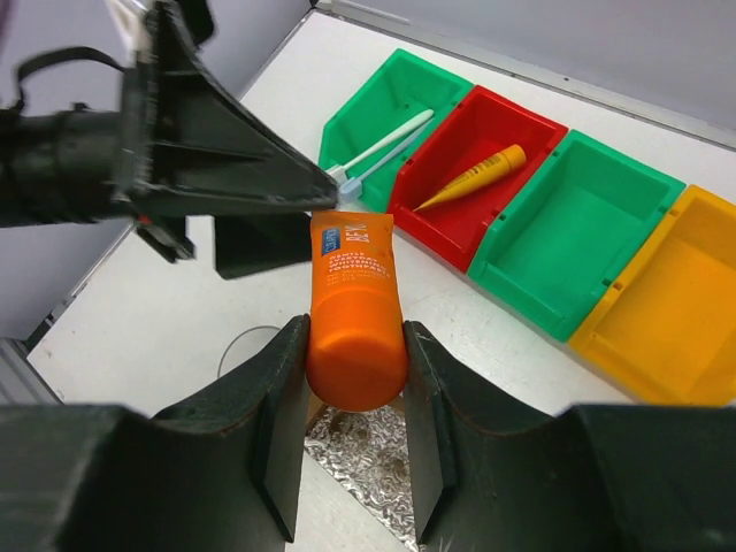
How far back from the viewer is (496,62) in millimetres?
635

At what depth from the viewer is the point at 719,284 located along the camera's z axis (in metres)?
0.441

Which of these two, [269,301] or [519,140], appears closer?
[519,140]

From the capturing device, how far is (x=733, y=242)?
41.6 centimetres

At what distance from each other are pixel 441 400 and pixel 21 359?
2.496 ft

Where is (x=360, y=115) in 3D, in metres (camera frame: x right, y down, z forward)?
(-0.006, -0.202, 0.575)

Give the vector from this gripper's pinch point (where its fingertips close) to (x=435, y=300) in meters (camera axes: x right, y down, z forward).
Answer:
(0.082, 0.011, 0.369)

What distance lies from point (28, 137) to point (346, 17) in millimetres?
654

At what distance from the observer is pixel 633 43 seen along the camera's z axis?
19.72 inches

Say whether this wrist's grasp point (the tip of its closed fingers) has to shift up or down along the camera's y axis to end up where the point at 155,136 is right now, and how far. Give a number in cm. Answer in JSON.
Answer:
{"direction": "up", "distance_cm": 7.7}

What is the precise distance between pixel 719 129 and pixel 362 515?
0.583 metres

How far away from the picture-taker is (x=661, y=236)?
0.400 metres

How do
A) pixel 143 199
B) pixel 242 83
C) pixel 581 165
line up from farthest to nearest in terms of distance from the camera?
pixel 242 83, pixel 581 165, pixel 143 199

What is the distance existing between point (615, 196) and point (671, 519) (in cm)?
52.7

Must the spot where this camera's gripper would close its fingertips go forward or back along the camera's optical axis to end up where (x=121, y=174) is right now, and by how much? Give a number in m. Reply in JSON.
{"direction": "forward", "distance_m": 0.032}

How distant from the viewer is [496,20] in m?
0.597

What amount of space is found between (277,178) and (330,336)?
0.102 metres

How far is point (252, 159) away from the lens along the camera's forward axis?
0.201 metres

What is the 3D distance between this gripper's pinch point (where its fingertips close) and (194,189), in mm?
97

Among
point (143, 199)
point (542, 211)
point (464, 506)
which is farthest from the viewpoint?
point (542, 211)

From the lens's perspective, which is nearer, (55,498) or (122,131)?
(55,498)

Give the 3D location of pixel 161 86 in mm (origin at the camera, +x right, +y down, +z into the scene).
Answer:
(-90, -83, 198)

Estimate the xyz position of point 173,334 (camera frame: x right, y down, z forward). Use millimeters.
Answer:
(-254, 79, 595)

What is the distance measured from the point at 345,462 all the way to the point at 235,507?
34.9cm

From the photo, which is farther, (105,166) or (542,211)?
(542,211)

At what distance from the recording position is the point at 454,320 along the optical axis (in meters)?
0.503

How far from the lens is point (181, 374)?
56.9cm
